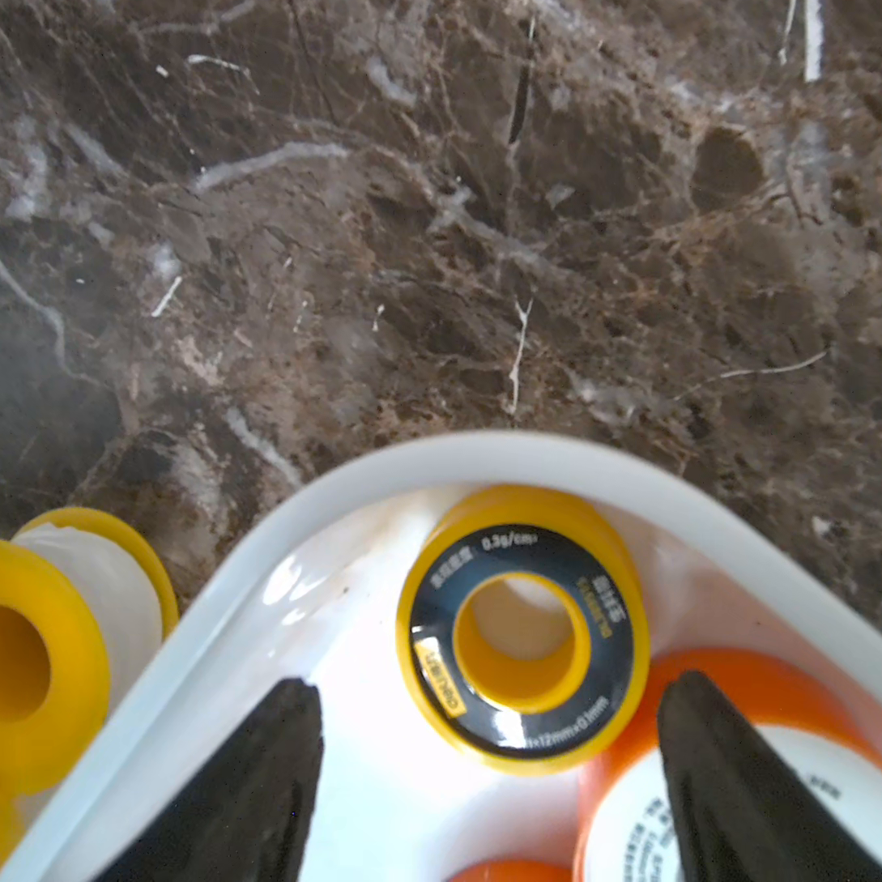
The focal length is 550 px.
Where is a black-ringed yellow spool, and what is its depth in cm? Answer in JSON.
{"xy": [532, 711], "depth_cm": 11.7}
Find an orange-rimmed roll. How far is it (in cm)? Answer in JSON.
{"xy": [803, 722], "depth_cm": 10.3}
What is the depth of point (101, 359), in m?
0.147
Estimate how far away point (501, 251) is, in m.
0.131
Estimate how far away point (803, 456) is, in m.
0.126
